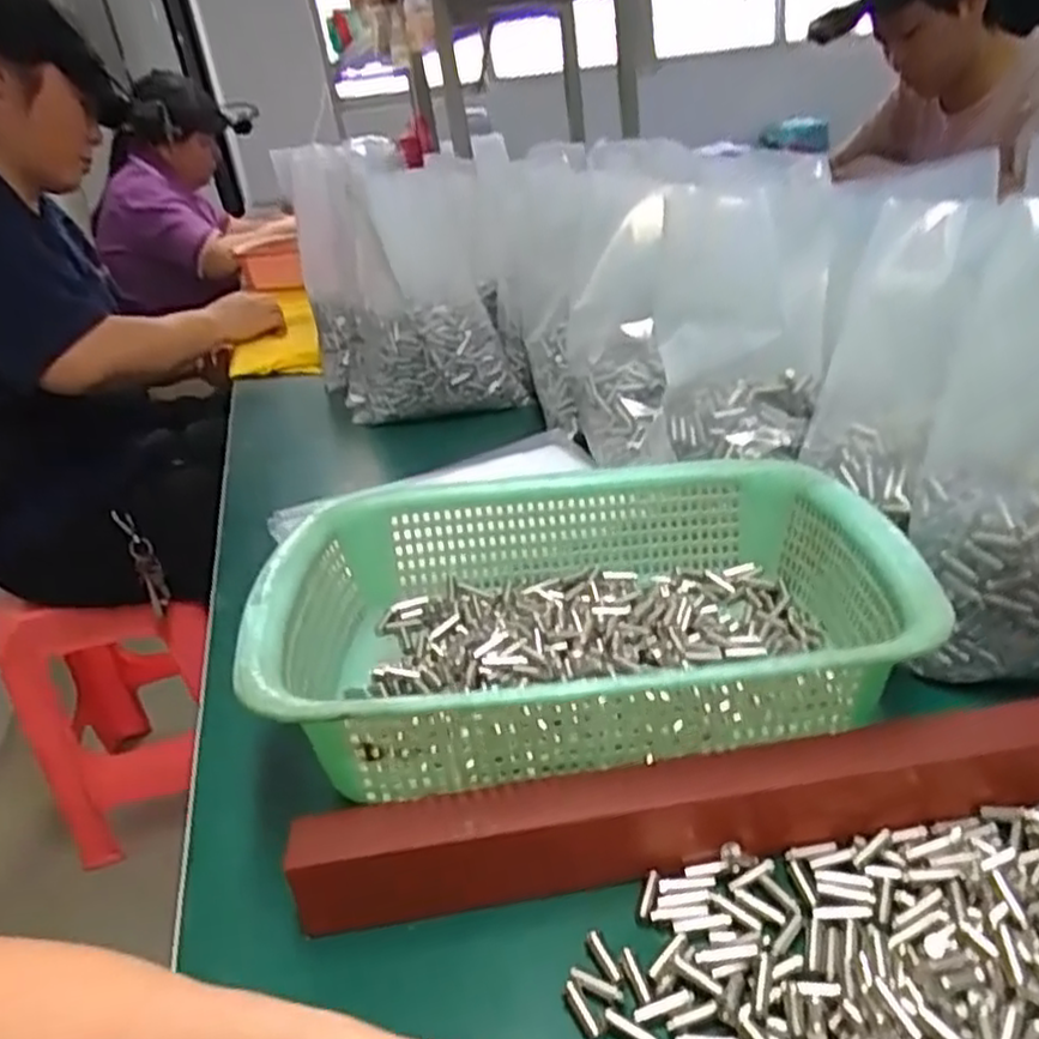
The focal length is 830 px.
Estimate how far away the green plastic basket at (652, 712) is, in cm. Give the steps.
Edges: (234, 667), (926, 562)
True span ~ 35.1 cm
Span in the image = sqrt((926 - 234)**2 + (667 - 562)**2) = 700 px
Depth = focal length * true span / span in the image = 830 * 35.1 / 700 = 41.6 cm
